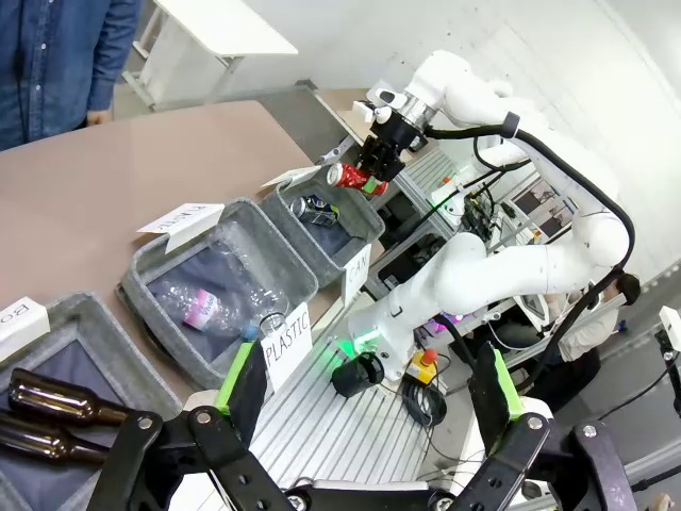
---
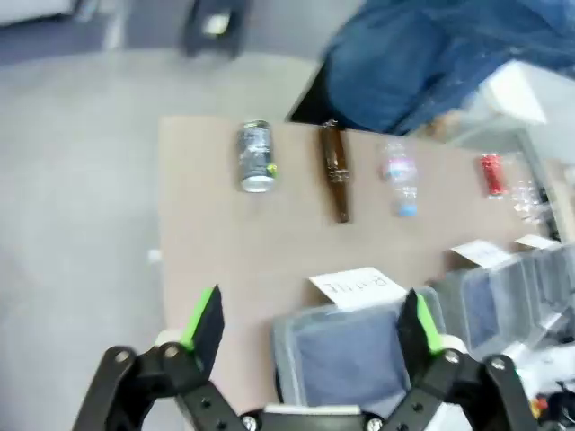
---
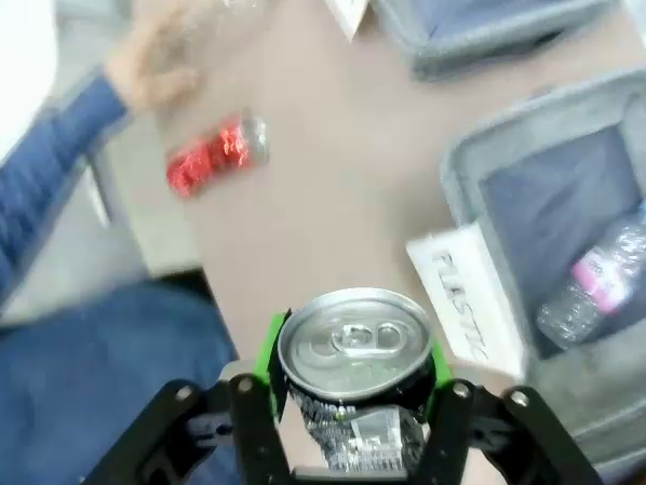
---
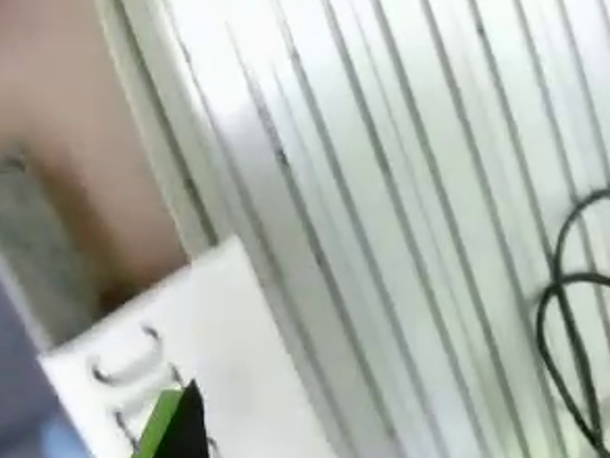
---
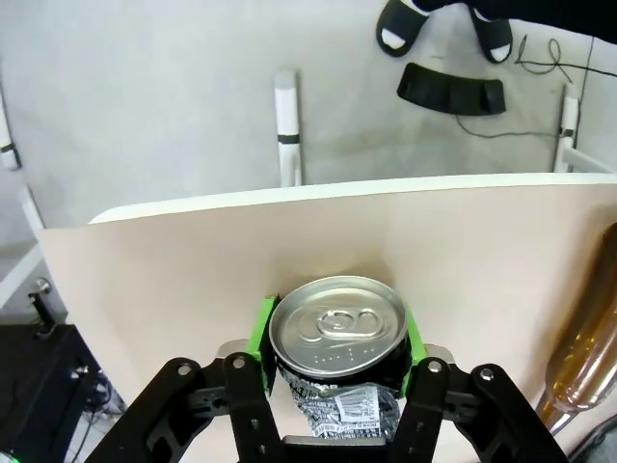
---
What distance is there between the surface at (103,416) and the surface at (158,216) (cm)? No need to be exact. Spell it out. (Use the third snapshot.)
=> one hundred forty centimetres
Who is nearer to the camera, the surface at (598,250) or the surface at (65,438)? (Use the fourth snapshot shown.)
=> the surface at (65,438)
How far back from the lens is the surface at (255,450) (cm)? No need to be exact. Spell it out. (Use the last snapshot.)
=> seven centimetres
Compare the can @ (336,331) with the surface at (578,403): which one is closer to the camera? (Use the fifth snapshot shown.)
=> the can @ (336,331)
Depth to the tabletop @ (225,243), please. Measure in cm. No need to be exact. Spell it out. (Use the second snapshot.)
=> fifty centimetres
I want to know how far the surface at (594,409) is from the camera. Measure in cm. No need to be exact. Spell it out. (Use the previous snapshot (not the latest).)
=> fifty-three centimetres
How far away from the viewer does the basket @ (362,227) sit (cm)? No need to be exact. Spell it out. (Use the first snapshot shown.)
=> ninety-nine centimetres
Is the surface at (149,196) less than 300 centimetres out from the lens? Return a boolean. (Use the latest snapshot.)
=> true
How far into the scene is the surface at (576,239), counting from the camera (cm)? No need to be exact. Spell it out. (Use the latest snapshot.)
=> fourteen centimetres
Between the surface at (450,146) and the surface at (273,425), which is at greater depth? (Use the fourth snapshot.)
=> the surface at (450,146)
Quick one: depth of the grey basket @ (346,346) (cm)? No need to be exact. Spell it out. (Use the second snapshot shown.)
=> fifty-one centimetres
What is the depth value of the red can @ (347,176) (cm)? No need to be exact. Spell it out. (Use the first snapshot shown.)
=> eighty-one centimetres
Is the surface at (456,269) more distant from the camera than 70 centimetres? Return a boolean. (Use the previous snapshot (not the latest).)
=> false
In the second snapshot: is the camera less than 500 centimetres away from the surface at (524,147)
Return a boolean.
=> true
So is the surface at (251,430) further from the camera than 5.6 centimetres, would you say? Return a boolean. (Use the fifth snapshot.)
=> true
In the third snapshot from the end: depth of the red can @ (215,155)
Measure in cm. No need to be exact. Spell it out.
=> forty-three centimetres
